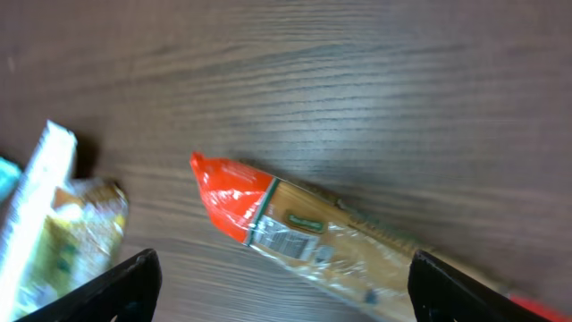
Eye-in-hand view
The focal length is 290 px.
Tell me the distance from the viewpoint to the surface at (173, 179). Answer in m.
about 0.29 metres
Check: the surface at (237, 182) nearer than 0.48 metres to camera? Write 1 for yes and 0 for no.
1
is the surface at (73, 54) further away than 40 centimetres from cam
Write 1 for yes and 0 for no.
0
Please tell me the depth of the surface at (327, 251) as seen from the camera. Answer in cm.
about 21 centimetres
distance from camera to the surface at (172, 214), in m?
about 0.29 metres
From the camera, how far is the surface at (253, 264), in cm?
about 27 centimetres
